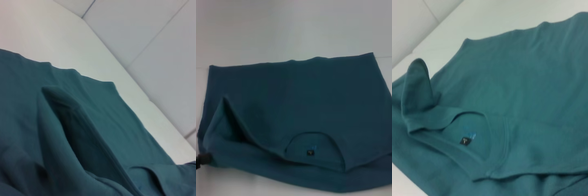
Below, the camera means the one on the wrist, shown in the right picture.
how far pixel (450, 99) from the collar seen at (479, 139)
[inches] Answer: 6 inches
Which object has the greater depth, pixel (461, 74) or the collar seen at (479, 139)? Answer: Pixel (461, 74)
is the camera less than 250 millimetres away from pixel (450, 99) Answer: No
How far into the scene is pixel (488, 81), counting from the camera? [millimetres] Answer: 495 millimetres
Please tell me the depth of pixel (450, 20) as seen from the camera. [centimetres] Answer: 105 centimetres
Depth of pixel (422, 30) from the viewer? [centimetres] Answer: 108 centimetres
